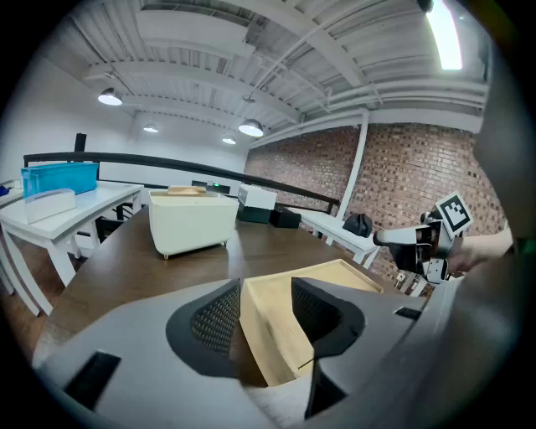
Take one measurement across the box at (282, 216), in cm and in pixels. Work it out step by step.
Actual span ≈ 16.6 cm
Opposite edges: (270, 216), (301, 218)
Span in pixels = √((301 - 270)² + (218 - 216)²) = 31 px
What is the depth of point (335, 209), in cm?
196.3
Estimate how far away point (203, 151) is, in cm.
475.3
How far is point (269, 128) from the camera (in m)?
4.317
